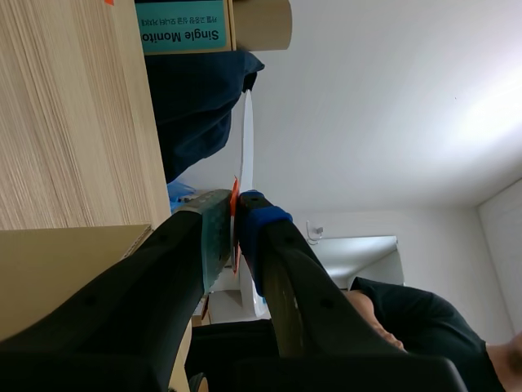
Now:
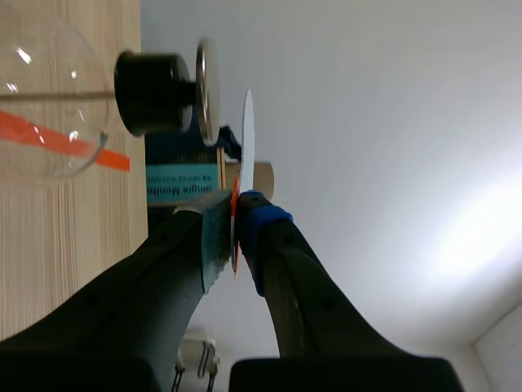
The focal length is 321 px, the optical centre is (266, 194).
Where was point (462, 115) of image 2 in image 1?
out of view
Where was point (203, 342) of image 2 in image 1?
hidden
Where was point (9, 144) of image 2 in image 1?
out of view
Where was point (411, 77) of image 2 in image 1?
out of view
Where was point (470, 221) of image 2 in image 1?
[509, 82]
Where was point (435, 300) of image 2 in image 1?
[449, 167]
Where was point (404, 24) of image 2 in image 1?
out of view
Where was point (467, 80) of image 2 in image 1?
out of view
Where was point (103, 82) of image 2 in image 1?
out of view
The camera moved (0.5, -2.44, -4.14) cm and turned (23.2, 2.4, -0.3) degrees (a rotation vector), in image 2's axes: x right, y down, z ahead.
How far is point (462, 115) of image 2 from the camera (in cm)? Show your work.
Match in image 1: out of view, so can't triangulate
Depth ≈ 108.8 cm
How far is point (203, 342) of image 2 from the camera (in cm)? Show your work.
Match in image 1: hidden, so can't triangulate
Depth ≈ 199.6 cm
